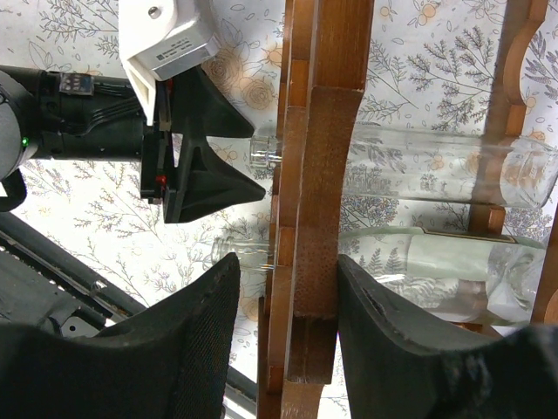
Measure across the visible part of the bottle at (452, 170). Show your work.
True span ≈ 6.8 cm
Endpoints: (450, 200), (455, 134)
Span in the image = sqrt((455 - 450)^2 + (200 - 134)^2) = 66 px
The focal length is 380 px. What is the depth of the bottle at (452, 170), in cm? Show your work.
Depth = focal length * true span / span in the image = 380 * 6.8 / 66 = 39.2 cm
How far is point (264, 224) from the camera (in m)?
0.387
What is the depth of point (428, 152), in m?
0.380
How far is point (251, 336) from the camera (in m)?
0.412
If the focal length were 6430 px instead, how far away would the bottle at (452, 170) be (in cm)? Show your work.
Depth = focal length * true span / span in the image = 6430 * 6.8 / 66 = 662.5 cm
